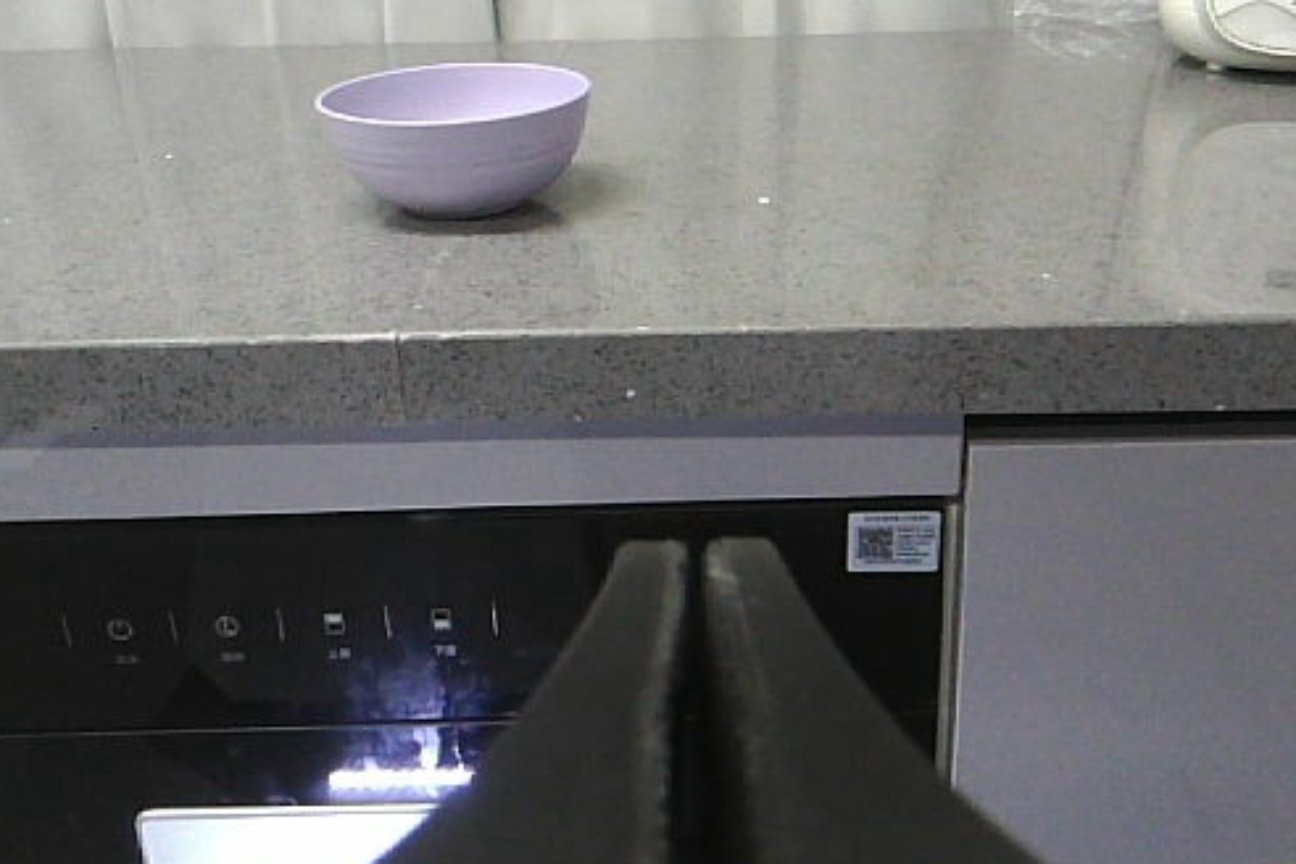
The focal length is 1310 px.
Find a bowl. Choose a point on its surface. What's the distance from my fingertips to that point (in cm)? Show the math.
Where the fingertips would meet: at (699, 644), depth ~ 12.0 cm
Bowl: at (446, 140), depth ~ 59.1 cm
Ahead = object depth - fingertip depth = 59.1 - 12.0 = 47.1 cm
Right of the fingertips ~ -11.3 cm
Down from the fingertips ~ -10.9 cm
Straight-line distance = sqrt(ahead**2 + right**2 + down**2) = sqrt(47.1**2 + (-11.3)**2 + (-10.9)**2) = 49.6 cm
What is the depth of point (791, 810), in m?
0.076
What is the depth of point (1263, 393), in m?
0.513
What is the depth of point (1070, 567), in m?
0.561
